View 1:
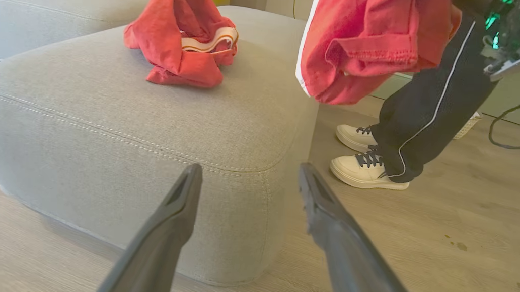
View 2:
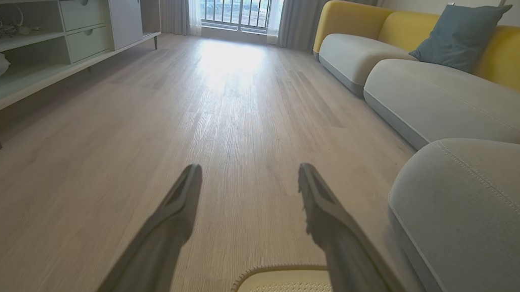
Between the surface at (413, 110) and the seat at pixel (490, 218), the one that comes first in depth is the seat at pixel (490, 218).
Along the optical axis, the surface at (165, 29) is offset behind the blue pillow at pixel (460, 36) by 159.0 cm.
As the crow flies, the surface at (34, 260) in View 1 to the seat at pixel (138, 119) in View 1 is 42.9 cm.
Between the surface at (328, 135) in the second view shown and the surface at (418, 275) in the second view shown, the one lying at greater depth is the surface at (328, 135) in the second view shown.
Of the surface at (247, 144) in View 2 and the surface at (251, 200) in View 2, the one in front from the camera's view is the surface at (251, 200) in View 2.
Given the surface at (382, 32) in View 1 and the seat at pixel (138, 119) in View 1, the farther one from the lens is the seat at pixel (138, 119) in View 1.
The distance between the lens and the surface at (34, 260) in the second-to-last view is 47.4 cm.
